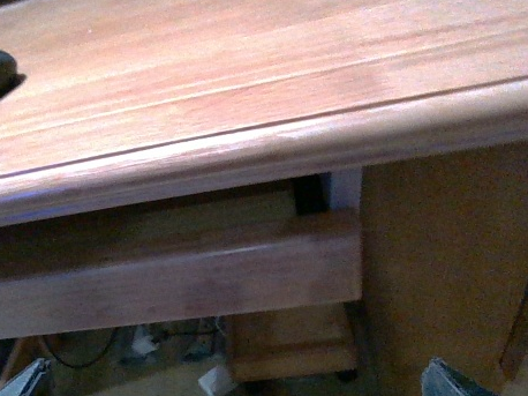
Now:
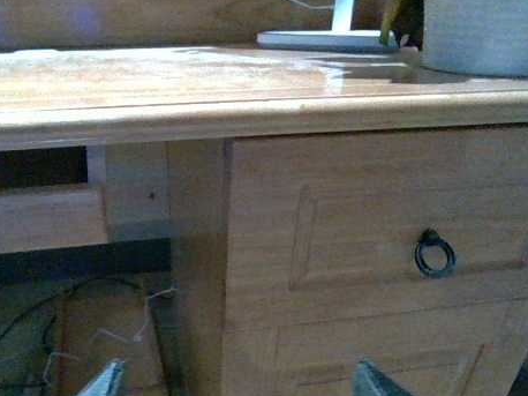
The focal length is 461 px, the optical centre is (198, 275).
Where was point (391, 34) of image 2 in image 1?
out of view
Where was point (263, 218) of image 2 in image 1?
out of view
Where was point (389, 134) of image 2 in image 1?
out of view
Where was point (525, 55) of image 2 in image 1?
out of view
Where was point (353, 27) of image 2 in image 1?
out of view
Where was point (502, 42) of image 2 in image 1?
out of view
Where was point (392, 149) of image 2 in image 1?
out of view
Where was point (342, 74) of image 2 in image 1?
out of view
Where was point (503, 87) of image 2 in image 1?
out of view
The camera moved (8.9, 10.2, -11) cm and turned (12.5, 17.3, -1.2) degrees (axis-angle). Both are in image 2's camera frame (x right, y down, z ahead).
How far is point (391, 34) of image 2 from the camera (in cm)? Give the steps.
Match in image 1: out of view, so can't triangulate
Estimated depth: about 62.0 cm
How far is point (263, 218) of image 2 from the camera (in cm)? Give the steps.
Match in image 1: out of view, so can't triangulate
Estimated depth: about 40.2 cm
